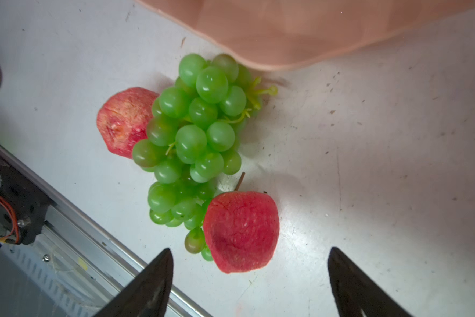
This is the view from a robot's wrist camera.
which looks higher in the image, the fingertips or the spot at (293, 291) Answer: the fingertips
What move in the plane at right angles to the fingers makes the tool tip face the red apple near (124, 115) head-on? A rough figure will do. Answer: left 9 cm / up 5 cm
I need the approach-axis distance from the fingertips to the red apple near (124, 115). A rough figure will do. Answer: approx. 8 cm
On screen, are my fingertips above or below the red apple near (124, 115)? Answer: below
